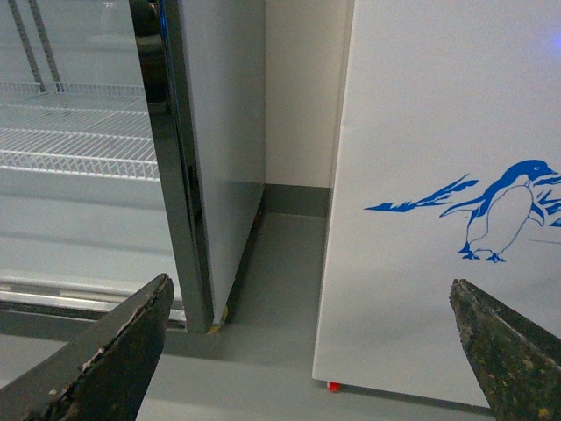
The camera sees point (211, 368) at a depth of 0.627 m.
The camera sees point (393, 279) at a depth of 0.415 m.
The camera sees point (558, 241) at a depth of 0.355 m.
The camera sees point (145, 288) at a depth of 0.091 m.
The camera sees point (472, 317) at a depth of 0.089 m.
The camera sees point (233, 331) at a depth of 0.694 m.
